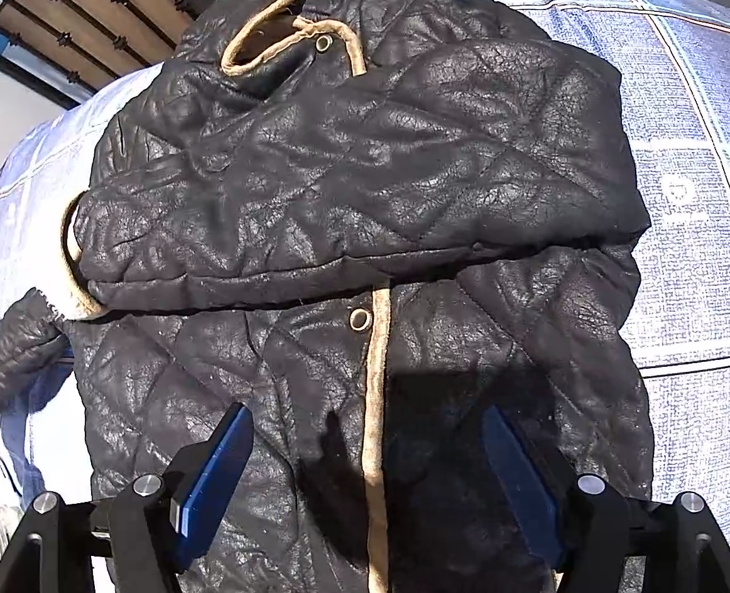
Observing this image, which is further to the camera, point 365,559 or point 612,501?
point 365,559

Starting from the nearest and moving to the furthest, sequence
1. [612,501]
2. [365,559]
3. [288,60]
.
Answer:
1. [612,501]
2. [365,559]
3. [288,60]

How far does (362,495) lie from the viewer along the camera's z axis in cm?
19.2

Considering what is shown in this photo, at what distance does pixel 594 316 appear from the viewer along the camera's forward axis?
17.6 centimetres

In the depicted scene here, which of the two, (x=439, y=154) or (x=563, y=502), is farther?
(x=439, y=154)

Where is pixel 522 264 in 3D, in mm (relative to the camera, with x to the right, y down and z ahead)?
(83, -17, 191)

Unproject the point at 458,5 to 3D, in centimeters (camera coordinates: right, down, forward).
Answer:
(6.9, -21.9, 22.3)

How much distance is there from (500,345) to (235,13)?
33.3 centimetres

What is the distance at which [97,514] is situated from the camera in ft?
0.200

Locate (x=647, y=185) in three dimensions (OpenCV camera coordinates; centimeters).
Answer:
(19.8, -8.0, 21.0)

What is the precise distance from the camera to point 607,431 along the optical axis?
0.168 m

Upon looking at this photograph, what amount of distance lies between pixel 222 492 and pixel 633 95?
0.349 m

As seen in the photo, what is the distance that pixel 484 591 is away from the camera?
0.530 ft

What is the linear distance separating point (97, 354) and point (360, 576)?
0.901 feet

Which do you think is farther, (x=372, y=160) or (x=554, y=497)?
(x=372, y=160)

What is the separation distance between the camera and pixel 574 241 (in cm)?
17.9

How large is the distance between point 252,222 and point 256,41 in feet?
0.548

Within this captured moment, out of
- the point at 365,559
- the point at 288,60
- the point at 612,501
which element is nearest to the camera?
the point at 612,501

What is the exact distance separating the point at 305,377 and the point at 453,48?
0.212 meters

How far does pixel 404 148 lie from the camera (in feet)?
0.621

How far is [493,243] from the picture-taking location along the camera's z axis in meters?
0.184

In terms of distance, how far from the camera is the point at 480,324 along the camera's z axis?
201mm

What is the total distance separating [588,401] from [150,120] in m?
0.374
